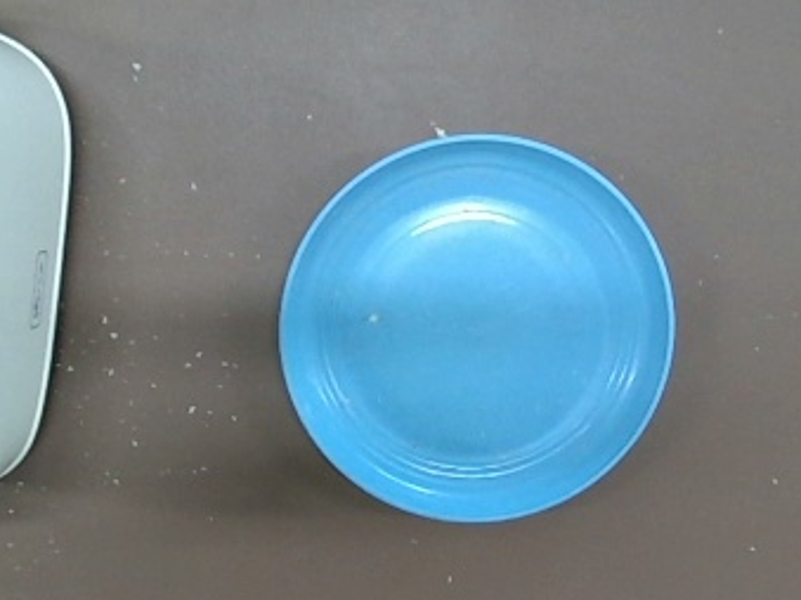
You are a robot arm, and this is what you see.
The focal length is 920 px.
> 390 mm wide hole, the blue plate pass or not
Return JSON.
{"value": true}
> how far away is the blue plate from the camera in this shot
Report lengths in mm. No need to be exact. Return JSON.
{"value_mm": 479}
